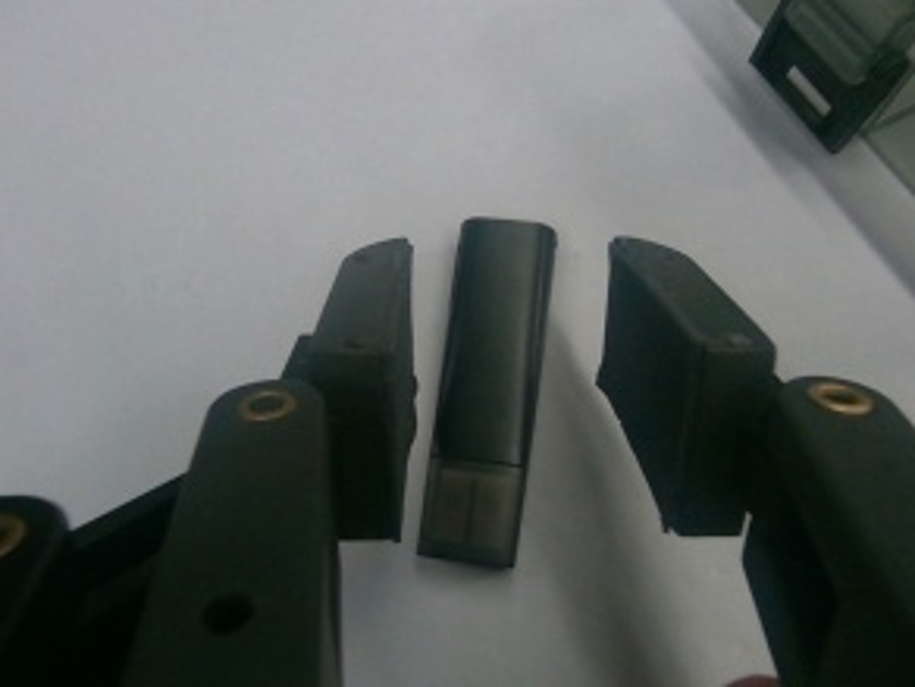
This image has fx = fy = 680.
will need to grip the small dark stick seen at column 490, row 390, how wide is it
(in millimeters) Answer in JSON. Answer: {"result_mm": 17}
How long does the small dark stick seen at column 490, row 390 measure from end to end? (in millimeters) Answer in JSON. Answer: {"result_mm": 60}
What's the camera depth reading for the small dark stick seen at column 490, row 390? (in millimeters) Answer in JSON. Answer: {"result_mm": 115}
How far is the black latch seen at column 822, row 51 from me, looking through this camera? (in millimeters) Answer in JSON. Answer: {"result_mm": 126}
